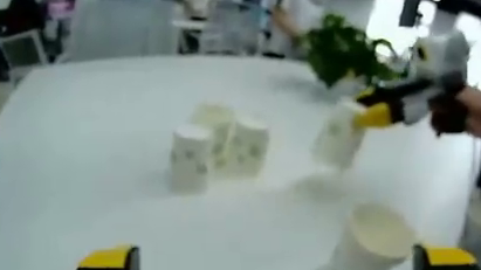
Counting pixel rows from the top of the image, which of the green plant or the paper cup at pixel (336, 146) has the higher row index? the paper cup
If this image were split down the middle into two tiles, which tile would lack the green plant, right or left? left
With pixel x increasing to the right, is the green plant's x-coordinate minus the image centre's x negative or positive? positive
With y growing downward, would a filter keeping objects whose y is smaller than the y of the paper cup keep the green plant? yes
